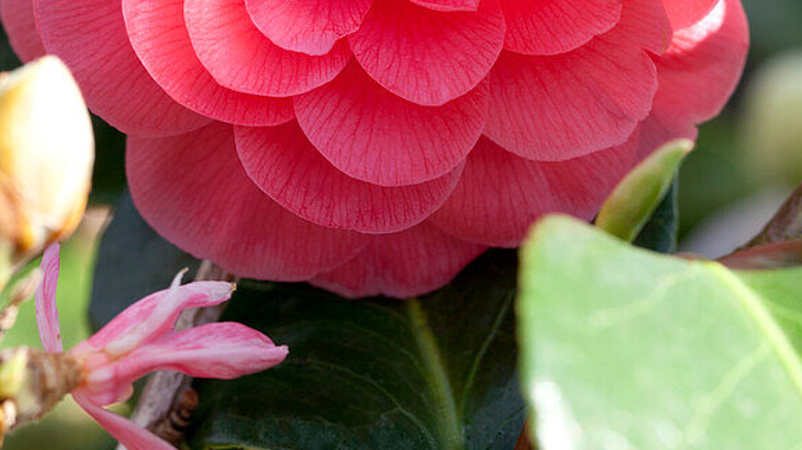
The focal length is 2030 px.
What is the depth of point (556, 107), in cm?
24.2
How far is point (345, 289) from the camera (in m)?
0.25
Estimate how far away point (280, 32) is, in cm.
23.7
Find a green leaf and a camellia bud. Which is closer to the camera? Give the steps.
Green leaf: at (385, 399), depth ≈ 24.6 cm
Camellia bud: at (2, 188), depth ≈ 20.6 cm
Depths: 20.6 < 24.6
Answer: camellia bud
